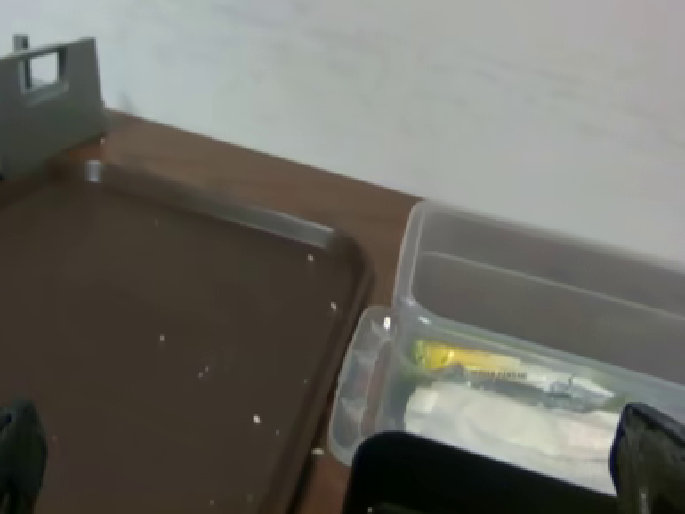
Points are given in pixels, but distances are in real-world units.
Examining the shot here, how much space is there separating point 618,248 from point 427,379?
0.353m

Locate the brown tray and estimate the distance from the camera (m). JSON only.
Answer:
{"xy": [79, 349], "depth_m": 0.330}

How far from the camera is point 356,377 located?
1.163ft

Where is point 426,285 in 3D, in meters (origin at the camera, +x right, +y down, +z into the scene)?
(0.051, 0.017, 0.361)

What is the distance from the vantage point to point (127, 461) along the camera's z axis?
10.86 inches

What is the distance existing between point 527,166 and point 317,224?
23.0 centimetres

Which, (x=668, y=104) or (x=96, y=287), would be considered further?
(x=668, y=104)

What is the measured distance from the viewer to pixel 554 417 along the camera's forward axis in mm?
317

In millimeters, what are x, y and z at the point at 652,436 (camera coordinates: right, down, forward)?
(43, 25, 82)

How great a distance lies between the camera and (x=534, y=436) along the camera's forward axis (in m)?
0.303

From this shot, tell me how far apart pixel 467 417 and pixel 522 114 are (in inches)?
13.59

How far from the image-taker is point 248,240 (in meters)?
0.467

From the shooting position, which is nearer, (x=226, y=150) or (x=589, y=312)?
(x=589, y=312)

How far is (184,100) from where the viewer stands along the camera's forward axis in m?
0.631

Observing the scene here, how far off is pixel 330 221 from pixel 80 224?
21.1 centimetres

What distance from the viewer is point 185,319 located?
1.218ft

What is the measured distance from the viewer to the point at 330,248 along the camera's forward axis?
1.565ft

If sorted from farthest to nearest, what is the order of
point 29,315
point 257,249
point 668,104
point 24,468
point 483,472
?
point 668,104 > point 257,249 > point 29,315 > point 483,472 > point 24,468
